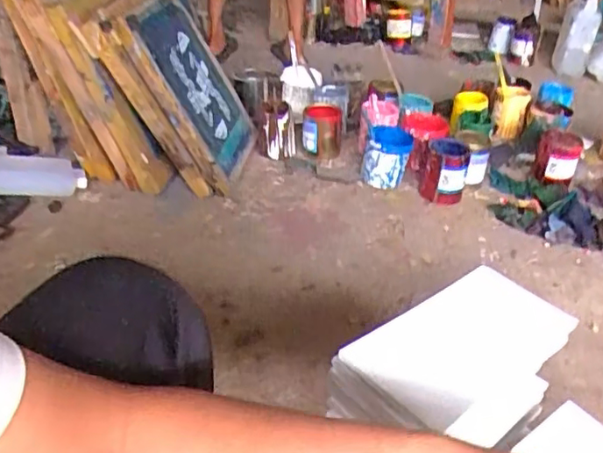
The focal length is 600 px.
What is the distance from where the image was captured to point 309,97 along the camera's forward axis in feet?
5.410

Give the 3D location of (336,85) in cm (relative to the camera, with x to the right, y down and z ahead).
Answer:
(9.8, -39.6, 168.0)

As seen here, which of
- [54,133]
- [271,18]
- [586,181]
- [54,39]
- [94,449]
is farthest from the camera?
[271,18]

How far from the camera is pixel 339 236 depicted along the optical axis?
129.1 centimetres

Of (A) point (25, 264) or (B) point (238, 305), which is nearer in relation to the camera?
(B) point (238, 305)

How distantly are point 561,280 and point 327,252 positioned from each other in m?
0.500

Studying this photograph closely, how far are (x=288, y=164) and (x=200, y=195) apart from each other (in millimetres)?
299

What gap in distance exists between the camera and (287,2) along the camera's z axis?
7.220 ft

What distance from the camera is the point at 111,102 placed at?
4.197 ft

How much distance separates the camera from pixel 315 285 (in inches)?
42.38

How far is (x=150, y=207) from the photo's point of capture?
134.6 cm

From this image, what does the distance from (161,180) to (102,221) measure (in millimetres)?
154

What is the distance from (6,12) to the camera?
1.283 meters

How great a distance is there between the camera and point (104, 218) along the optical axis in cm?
133.1

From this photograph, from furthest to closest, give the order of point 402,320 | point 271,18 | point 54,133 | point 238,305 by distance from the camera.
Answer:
point 271,18 > point 54,133 > point 238,305 > point 402,320

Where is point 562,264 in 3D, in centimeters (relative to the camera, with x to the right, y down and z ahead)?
(57.3, 8.4, 128.3)

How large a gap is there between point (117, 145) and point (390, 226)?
0.626 m

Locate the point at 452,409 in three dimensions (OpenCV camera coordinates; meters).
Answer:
(0.156, 0.189, 0.610)

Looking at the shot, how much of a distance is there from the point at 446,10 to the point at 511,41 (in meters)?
0.345

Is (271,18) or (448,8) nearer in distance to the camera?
(448,8)

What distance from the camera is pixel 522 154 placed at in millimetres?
1571

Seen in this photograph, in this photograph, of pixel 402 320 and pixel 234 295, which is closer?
pixel 402 320

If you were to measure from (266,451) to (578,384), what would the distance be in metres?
0.782
